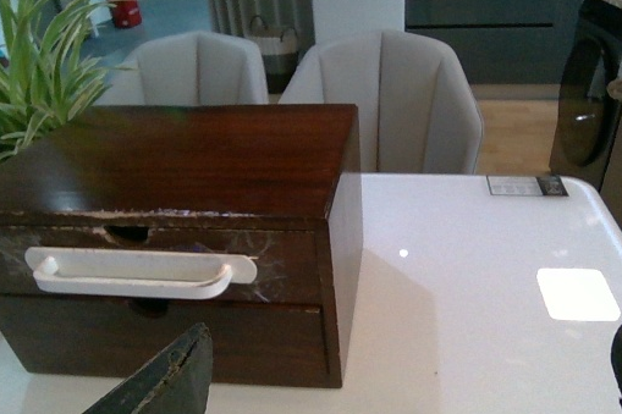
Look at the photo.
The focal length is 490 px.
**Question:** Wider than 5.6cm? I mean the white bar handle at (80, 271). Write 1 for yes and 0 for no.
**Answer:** 0

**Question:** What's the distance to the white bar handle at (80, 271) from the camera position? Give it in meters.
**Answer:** 0.413m.

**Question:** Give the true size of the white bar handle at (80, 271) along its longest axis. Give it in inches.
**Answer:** 7.4in.

